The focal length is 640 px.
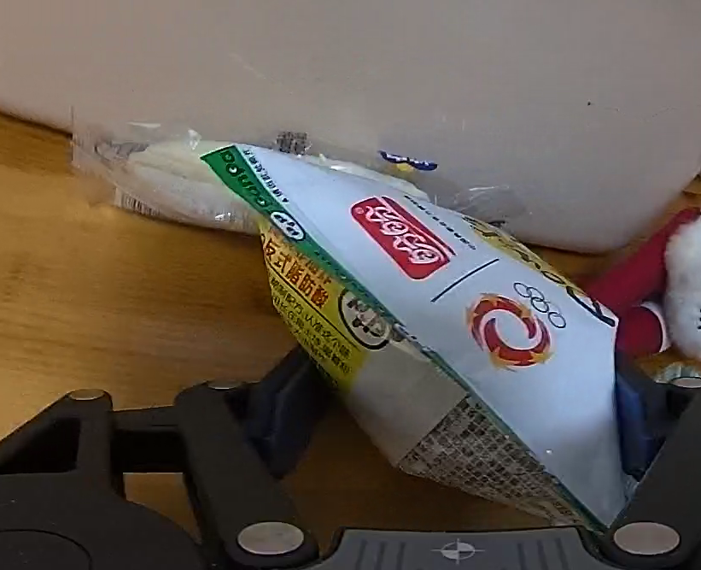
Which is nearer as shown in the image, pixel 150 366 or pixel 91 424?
pixel 91 424

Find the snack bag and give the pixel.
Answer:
[452,315]

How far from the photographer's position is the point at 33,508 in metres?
0.069

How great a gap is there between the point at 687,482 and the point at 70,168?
204 mm

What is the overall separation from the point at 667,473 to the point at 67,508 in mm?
75

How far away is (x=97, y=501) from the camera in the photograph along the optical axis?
7.2cm

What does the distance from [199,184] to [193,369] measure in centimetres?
5.4

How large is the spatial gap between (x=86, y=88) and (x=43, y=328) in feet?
0.241

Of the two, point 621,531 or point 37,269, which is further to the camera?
point 37,269

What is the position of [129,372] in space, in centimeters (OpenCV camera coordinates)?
(-6.3, 2.6, 17.3)

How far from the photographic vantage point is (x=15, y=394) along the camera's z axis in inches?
6.20

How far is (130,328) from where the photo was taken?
0.596 feet

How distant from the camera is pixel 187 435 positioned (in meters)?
0.092

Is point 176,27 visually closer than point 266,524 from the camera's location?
No

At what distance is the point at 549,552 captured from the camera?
61mm

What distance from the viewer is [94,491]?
0.073 metres

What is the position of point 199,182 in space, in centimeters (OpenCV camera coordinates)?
(-4.5, -2.9, 18.5)

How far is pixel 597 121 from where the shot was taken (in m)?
0.174

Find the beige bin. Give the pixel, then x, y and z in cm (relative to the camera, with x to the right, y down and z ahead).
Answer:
(334, 26), at (-0.6, -6.6, 15.4)
